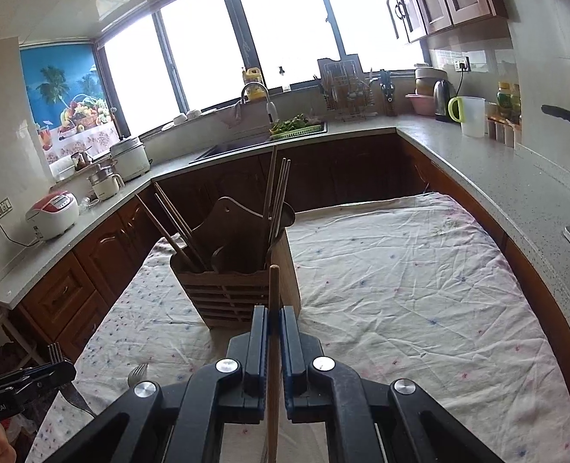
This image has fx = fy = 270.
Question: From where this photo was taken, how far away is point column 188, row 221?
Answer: 161 centimeters.

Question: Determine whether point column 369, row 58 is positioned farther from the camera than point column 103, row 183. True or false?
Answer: True.

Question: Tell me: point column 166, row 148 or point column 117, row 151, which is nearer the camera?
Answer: Point column 117, row 151.

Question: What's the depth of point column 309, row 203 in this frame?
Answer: 145 centimeters.

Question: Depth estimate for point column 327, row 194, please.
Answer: 140 centimeters.

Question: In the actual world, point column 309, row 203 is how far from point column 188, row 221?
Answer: 76 centimeters.

